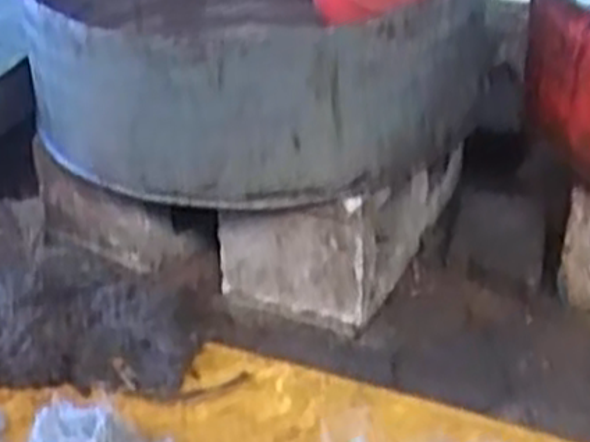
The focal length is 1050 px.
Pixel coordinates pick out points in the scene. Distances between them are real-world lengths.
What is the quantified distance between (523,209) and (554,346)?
0.261m

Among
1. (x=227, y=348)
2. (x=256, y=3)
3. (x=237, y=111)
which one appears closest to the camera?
(x=237, y=111)

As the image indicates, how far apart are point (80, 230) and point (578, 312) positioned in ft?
1.986

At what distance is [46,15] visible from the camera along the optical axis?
1.097m

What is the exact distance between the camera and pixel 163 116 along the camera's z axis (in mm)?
1090

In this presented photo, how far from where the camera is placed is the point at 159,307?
1.191 metres

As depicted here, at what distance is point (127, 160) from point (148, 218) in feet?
0.319

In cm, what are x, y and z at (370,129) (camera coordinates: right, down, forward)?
(7.8, -9.4, 108.9)

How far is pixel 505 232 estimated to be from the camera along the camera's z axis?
51.90 inches

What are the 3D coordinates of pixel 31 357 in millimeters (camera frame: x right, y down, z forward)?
(-284, 148, 1114)

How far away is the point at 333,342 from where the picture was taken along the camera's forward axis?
1.188 m

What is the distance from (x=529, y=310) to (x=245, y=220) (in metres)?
0.340

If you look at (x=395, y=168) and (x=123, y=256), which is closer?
(x=395, y=168)

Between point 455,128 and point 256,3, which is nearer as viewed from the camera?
point 455,128

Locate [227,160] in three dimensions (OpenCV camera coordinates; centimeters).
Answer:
(-7.0, -6.3, 108.9)

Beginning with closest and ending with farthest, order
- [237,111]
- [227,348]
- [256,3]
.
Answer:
[237,111] < [227,348] < [256,3]

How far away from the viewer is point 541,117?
1196 mm

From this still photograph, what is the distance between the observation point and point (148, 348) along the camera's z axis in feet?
3.795

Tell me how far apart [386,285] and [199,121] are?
305 mm

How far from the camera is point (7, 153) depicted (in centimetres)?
130.9

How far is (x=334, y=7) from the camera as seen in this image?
4.122 ft

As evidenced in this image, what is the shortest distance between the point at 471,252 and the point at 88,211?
0.476 meters

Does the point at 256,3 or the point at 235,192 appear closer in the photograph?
the point at 235,192
